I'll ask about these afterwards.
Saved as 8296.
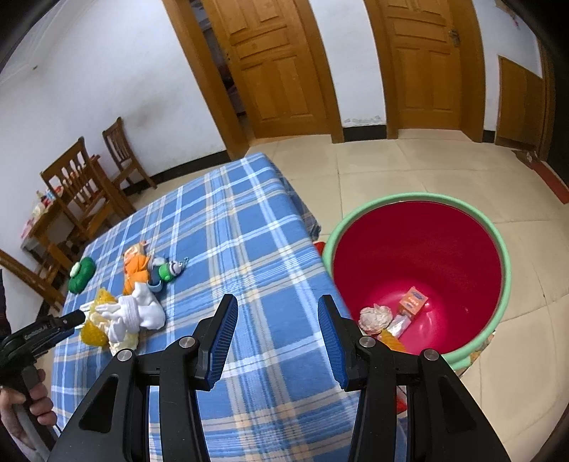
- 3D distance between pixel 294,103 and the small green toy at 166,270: 1835 mm
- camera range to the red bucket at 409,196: 278 mm
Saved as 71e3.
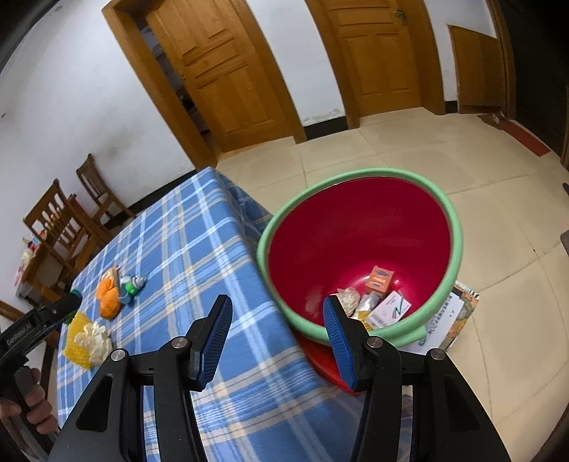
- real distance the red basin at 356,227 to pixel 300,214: 109 mm
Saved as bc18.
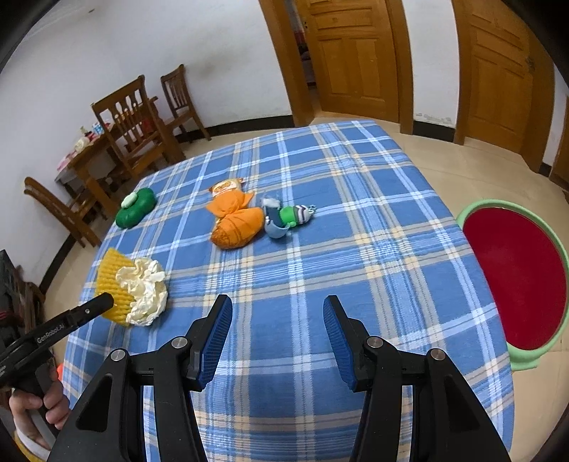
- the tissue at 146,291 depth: 193 mm
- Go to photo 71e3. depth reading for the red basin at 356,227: 364 mm
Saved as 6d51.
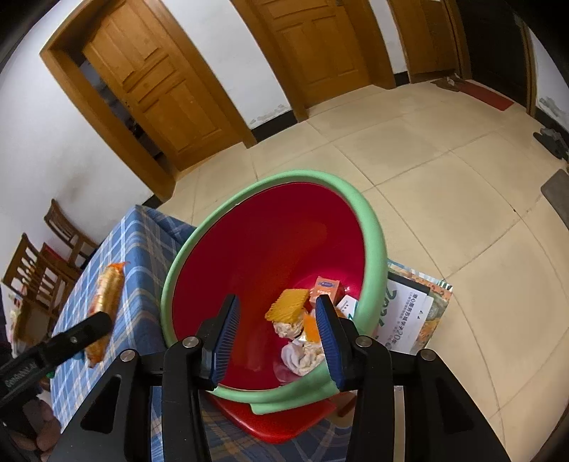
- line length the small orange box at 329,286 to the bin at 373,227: 233 mm
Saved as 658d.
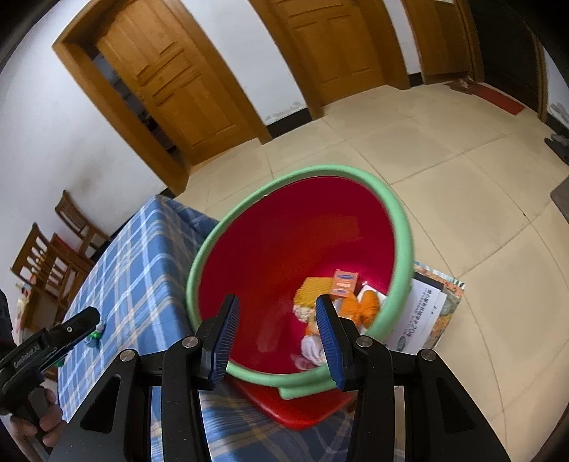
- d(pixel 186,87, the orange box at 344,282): 1861 mm
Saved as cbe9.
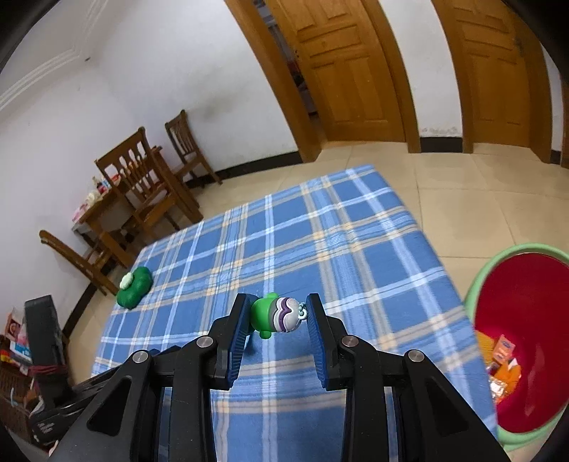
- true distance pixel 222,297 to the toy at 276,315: 173 mm
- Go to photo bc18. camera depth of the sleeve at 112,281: 187 mm
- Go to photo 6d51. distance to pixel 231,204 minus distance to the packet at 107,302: 149 mm
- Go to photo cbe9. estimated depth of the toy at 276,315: 106 mm
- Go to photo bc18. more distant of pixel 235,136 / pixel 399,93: pixel 235,136
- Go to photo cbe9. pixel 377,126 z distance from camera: 1484 mm
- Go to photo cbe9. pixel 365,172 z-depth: 331 mm
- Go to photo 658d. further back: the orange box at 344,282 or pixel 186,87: pixel 186,87
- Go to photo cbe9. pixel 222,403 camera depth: 160 mm
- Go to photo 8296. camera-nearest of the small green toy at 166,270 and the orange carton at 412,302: the small green toy
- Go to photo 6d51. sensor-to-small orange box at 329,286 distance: 365 mm
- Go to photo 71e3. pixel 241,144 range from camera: 1930 mm
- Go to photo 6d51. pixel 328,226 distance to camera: 279 mm
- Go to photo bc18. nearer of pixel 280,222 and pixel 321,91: pixel 280,222
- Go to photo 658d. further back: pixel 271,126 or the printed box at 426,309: pixel 271,126
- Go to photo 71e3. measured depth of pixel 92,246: 1167 mm
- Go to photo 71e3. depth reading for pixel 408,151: 1116 mm
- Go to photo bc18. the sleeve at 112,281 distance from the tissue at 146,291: 46 mm
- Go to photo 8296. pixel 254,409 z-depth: 135 mm
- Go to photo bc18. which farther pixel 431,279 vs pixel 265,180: pixel 265,180
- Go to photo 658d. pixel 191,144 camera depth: 1805 mm
